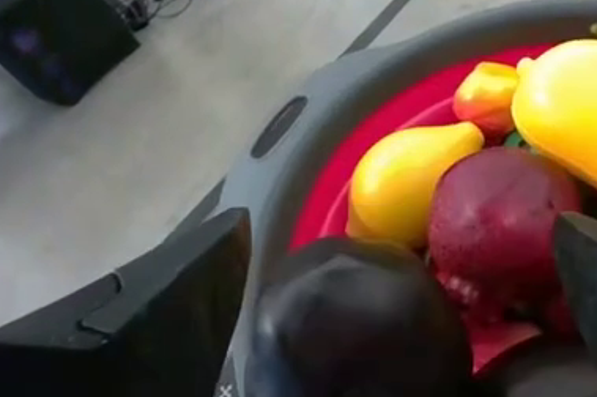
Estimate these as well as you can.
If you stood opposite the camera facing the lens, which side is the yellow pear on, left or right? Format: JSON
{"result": "left"}
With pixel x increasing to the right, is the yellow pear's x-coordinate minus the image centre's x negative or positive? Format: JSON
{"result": "positive"}
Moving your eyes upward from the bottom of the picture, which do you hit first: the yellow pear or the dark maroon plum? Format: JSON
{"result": "the dark maroon plum"}
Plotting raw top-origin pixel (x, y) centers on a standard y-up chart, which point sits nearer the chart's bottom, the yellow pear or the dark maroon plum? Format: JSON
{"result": "the yellow pear"}
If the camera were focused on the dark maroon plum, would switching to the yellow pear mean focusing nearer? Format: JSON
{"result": "no"}
